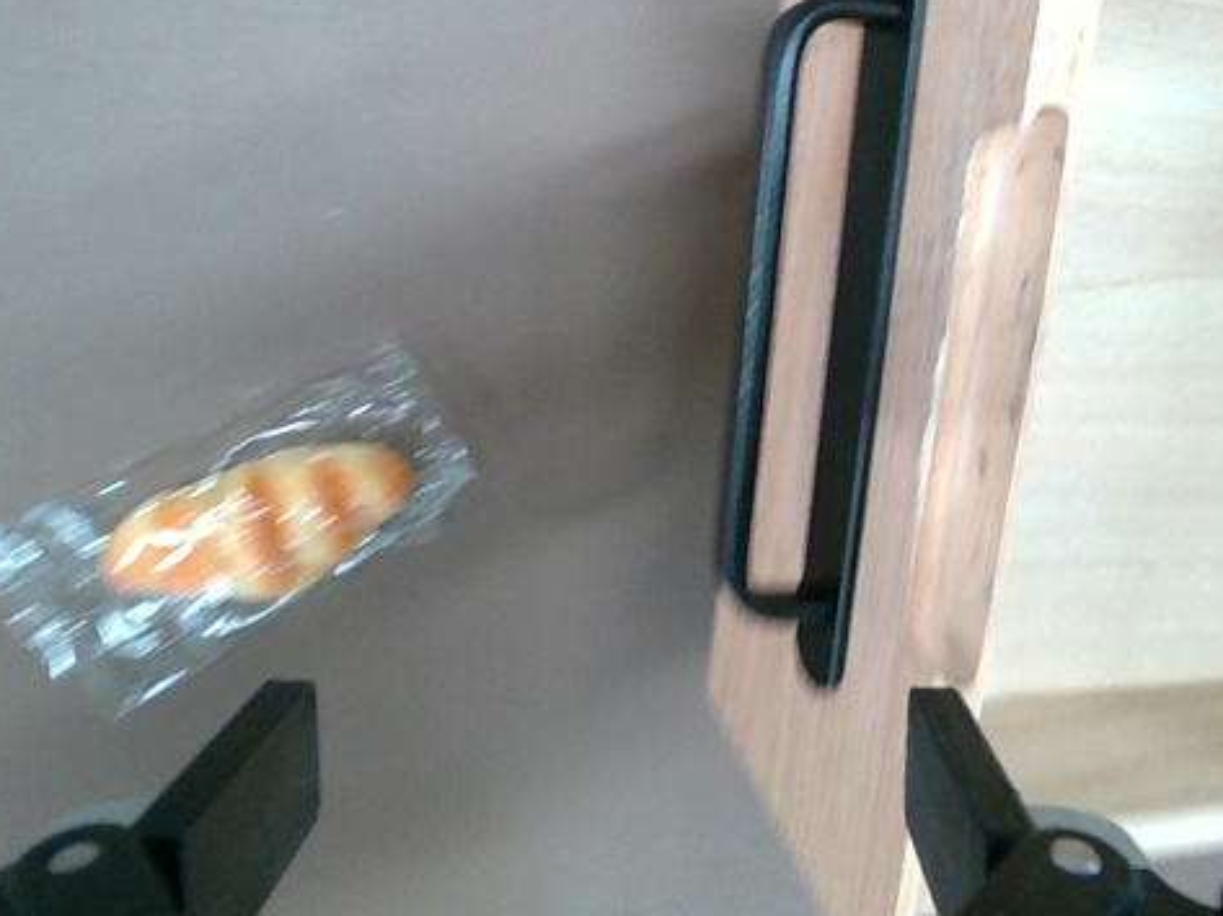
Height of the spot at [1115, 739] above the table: 8.4 in
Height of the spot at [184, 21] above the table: 0.0 in
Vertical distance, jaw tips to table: 12.8 in
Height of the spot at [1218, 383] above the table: 7.5 in
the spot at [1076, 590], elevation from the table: 7.4 in
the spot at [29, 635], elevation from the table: 0.0 in
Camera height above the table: 18.6 in
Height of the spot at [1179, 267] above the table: 7.5 in
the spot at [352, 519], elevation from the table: 1.3 in
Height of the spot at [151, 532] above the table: 1.2 in
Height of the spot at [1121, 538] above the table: 7.4 in
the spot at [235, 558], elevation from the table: 1.6 in
